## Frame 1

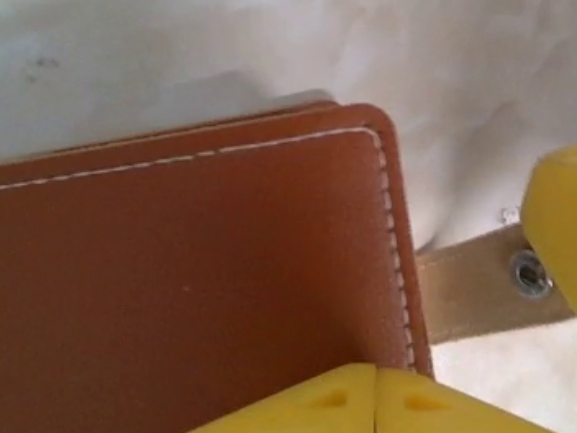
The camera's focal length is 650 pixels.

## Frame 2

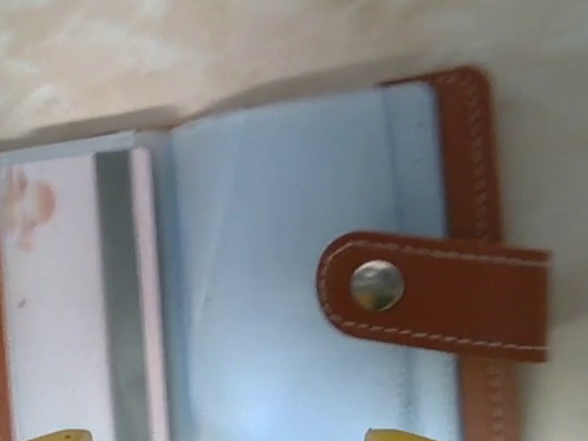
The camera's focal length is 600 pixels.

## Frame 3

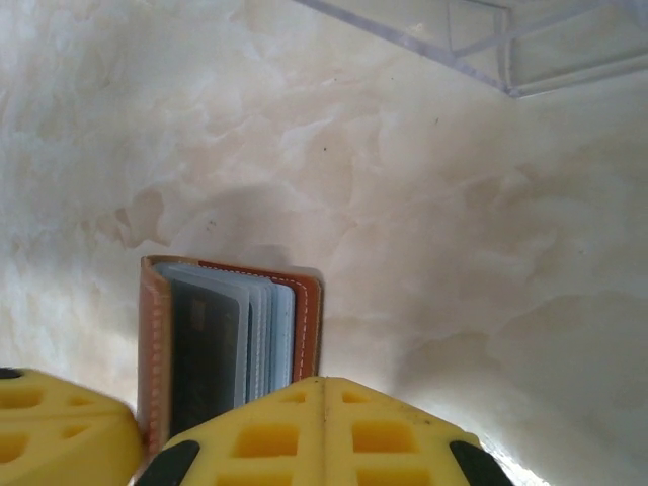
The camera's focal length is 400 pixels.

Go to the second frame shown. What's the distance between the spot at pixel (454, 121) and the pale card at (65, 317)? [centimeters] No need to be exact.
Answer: 12 centimetres
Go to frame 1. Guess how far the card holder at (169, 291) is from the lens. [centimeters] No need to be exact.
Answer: 10 centimetres
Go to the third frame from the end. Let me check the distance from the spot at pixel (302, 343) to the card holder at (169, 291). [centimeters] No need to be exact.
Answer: 2 centimetres
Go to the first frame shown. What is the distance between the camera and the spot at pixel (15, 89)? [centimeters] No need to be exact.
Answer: 12 centimetres
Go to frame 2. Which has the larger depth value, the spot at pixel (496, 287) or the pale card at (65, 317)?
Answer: The pale card at (65, 317)
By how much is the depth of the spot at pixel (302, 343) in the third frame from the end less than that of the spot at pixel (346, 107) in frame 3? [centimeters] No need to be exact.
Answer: 3 centimetres
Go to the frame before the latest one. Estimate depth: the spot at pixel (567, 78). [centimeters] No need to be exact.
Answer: 13 centimetres
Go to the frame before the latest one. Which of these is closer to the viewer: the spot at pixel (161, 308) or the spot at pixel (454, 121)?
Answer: The spot at pixel (454, 121)
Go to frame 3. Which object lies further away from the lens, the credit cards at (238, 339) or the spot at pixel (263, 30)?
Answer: The spot at pixel (263, 30)
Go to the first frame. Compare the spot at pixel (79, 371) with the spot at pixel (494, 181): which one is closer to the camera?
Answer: The spot at pixel (79, 371)
